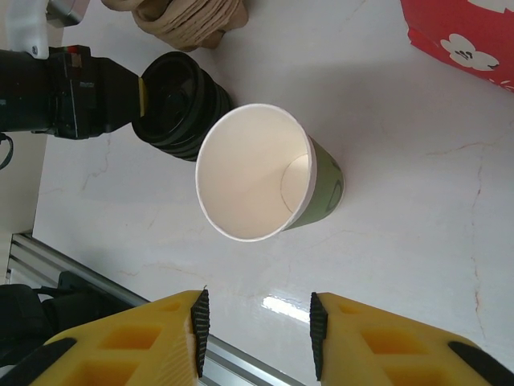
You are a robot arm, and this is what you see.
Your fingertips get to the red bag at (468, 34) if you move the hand 111 millimetres to the right, 73 millimetres up and 119 millimetres forward.
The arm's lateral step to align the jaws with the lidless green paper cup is 9 millimetres to the right.
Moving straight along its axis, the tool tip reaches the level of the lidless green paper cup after 198 millimetres.
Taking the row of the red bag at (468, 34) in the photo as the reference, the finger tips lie below it.
